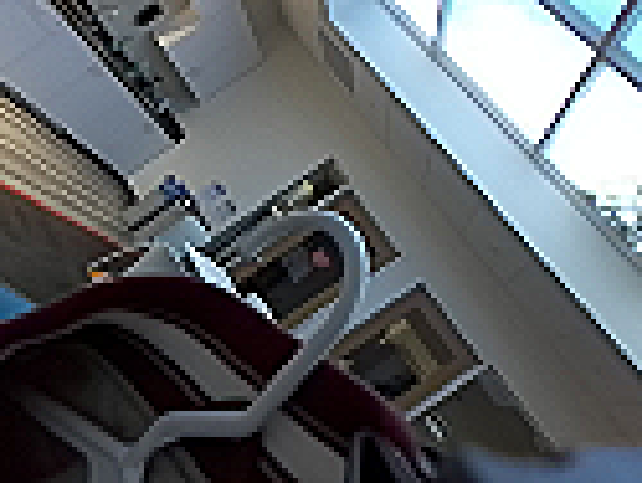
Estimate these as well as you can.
Which is further into the scene, the surface at 413,95 or the surface at 562,382?

The surface at 413,95

Of the surface at 634,146 and the surface at 449,285, which has the smaller depth?

The surface at 634,146

Based on this photo, what's the distance between the surface at 562,382 and the surface at 413,95? Measure in m. No need to be exact.

Approx. 2.6 m

what is distance between the surface at 469,38 and the surface at 490,187
Measure in m. No need to be exact.

Approx. 1.2 m

Work out how far the surface at 567,382 is from the camera's viewpoint. Measure in m. No need to be exact.

Approx. 3.4 m

Is the separation between the surface at 490,187 and the camera under 8 m? (Y/N)

Y

